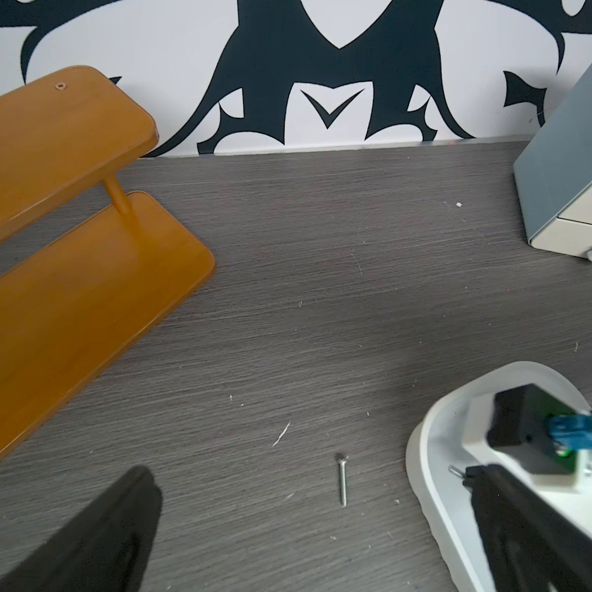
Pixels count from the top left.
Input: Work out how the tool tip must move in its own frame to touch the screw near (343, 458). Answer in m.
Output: It's 0.032 m to the right, 0.172 m down and 0.147 m forward.
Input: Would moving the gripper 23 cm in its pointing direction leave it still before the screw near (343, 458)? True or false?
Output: false
